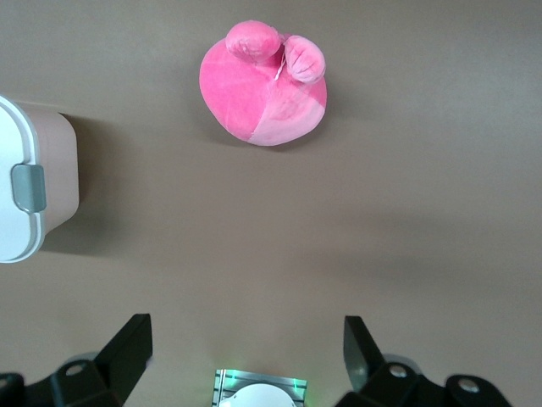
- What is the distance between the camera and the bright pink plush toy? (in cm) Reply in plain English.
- The estimated depth of the bright pink plush toy from the camera is 39.6 cm.
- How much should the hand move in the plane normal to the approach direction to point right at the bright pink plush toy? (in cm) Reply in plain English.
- The alignment correction needed for the bright pink plush toy in the gripper's own frame is 0.1 cm right and 17.7 cm up.
